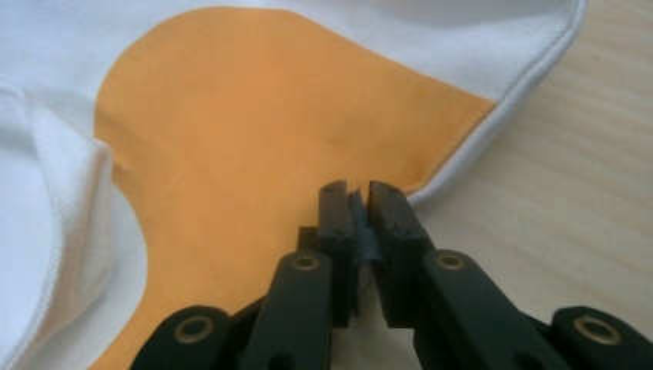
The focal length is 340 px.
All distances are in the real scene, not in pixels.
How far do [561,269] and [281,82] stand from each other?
0.506 feet

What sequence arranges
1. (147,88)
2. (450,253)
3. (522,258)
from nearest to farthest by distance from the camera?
(450,253), (522,258), (147,88)

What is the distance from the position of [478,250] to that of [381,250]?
7.2 centimetres

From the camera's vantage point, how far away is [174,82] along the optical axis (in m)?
0.187

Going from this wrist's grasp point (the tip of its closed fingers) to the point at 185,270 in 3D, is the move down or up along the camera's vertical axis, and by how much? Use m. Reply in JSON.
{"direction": "down", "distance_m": 0.029}

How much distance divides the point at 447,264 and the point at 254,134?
4.84 inches

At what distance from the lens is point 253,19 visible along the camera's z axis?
0.645 ft

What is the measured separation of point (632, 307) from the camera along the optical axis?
123 millimetres

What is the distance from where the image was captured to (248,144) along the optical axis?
168 mm

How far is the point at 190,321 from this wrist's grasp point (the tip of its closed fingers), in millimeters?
65

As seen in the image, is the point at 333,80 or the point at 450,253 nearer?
the point at 450,253

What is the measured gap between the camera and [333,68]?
0.581 feet

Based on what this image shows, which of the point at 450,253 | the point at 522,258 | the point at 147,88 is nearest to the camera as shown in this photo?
the point at 450,253

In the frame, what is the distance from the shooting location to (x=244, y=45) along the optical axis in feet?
0.629

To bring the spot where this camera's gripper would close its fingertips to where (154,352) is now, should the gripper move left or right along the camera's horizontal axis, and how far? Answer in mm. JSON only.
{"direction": "left", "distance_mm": 36}

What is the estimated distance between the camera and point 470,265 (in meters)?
0.069

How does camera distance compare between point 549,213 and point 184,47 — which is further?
point 184,47

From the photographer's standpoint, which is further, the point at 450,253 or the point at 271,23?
the point at 271,23

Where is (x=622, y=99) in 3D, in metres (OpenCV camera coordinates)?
(0.139, -0.040, 0.156)

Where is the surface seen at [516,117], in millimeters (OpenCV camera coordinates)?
(90, -32, 158)

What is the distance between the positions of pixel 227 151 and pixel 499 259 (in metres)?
0.132

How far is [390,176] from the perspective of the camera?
147 millimetres

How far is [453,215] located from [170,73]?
169 mm

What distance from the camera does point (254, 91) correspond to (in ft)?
0.591

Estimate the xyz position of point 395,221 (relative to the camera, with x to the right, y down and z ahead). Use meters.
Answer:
(0.017, 0.009, 0.082)

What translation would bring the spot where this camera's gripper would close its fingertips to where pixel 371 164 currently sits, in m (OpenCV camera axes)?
(0.012, -0.016, 0.041)
